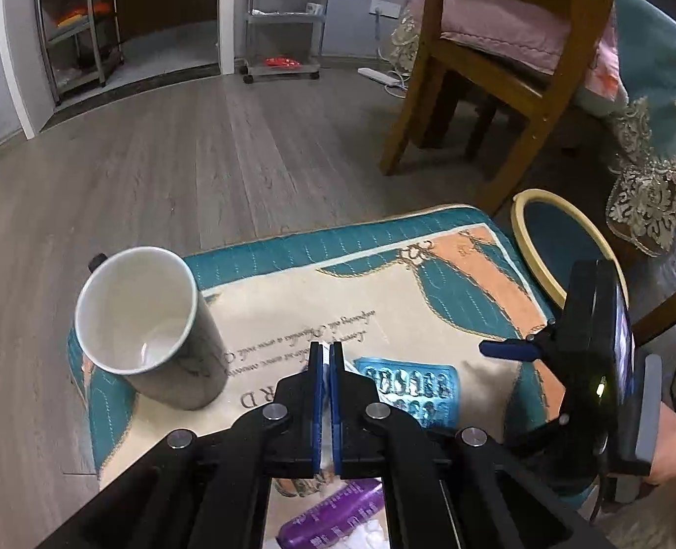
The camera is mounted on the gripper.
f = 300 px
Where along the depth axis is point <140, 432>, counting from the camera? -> 18.6 centimetres
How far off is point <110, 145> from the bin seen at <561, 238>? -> 132.0 centimetres
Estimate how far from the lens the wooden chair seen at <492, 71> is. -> 40.9 centimetres
